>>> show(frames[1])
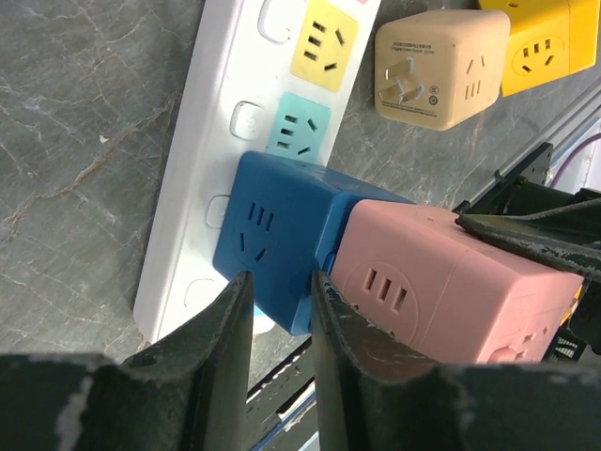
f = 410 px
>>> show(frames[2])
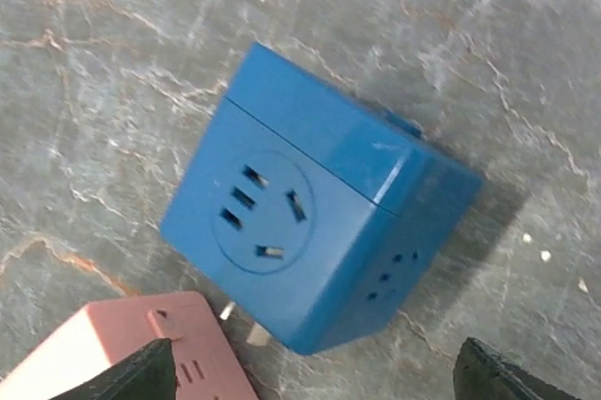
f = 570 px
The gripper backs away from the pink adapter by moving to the right.
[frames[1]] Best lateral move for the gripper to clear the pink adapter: left.
